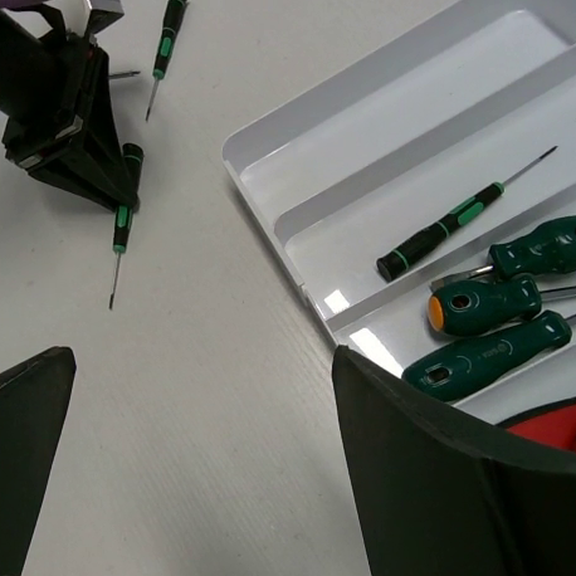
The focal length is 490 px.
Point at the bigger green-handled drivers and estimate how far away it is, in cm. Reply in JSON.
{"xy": [506, 348], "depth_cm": 27.8}
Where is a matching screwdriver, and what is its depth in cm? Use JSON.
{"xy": [460, 215], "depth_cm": 32.6}
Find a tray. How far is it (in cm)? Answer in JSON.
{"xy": [411, 122], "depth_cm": 37.3}
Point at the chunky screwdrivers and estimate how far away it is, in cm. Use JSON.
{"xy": [550, 244], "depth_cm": 28.7}
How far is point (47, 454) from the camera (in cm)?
12.8
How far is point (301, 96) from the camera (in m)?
0.364
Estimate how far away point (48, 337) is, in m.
0.405
